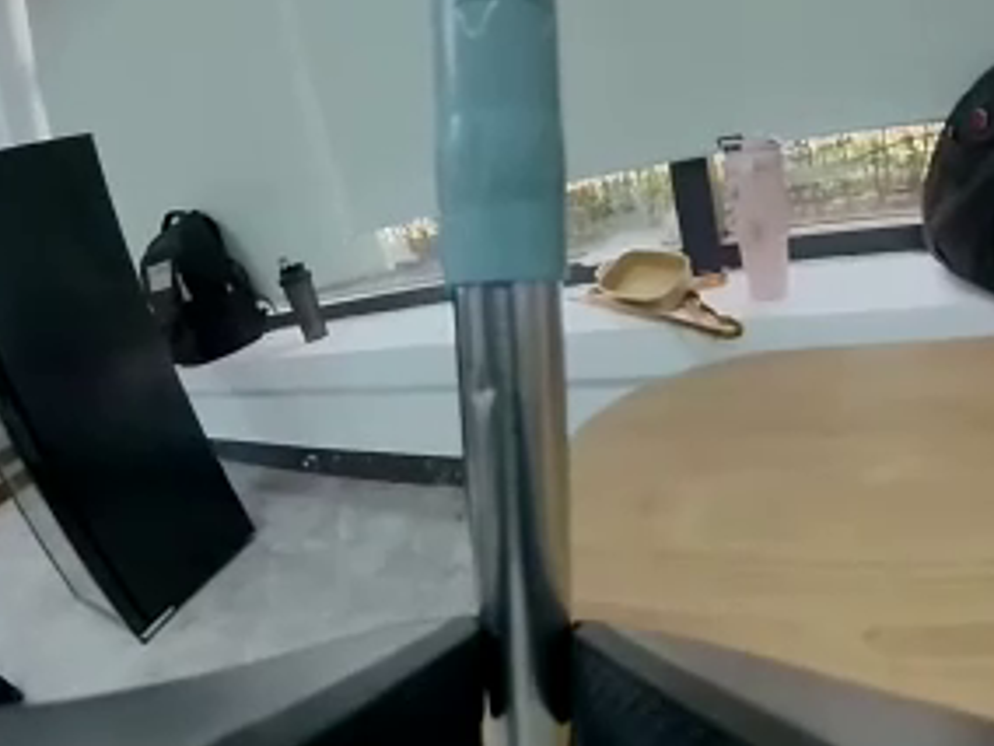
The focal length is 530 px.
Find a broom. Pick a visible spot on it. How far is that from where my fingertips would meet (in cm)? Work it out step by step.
Where the fingertips would meet: at (498, 615), depth ≈ 10.7 cm
Broom: at (491, 12), depth ≈ 8.3 cm
Ahead = object depth − fingertip depth = 8.3 − 10.7 = -2.4 cm
Right of the fingertips ≈ 0.0 cm
Down from the fingertips ≈ -11.6 cm
Distance = √(ahead² + right² + down²) = √((-2.4)² + 0.0² + (-11.6)²) = 11.8 cm
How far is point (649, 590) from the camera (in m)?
0.276
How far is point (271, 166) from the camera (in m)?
1.322
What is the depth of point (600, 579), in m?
0.294
